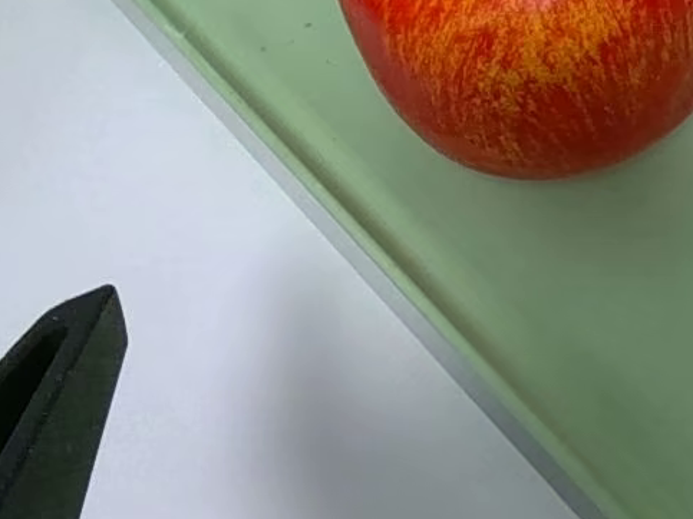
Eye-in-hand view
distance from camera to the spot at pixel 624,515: 18 centimeters
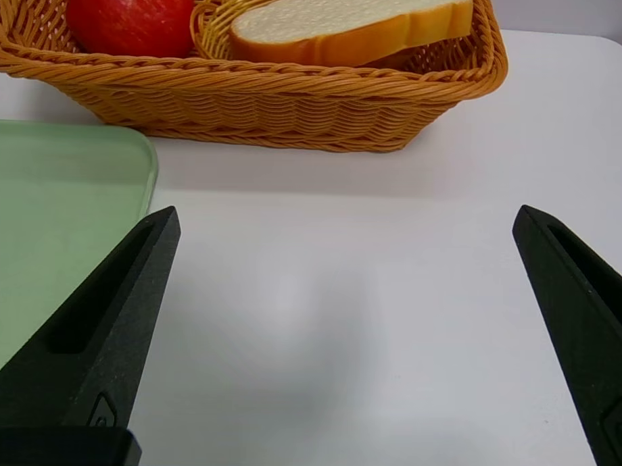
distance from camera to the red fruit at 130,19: 27 centimeters
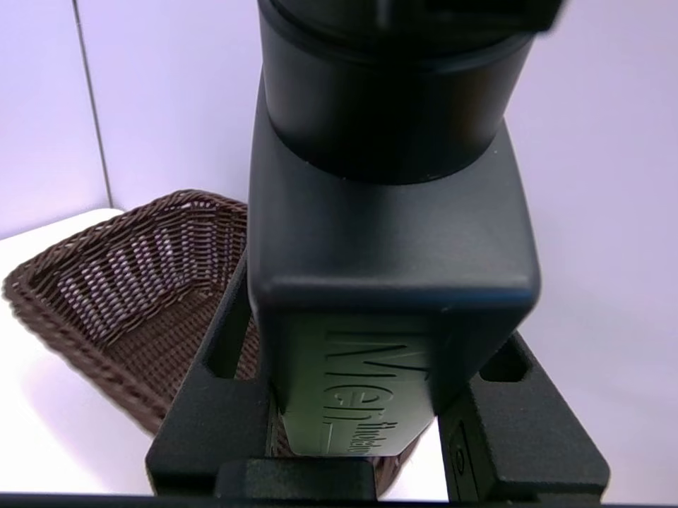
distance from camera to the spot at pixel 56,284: 37 centimeters
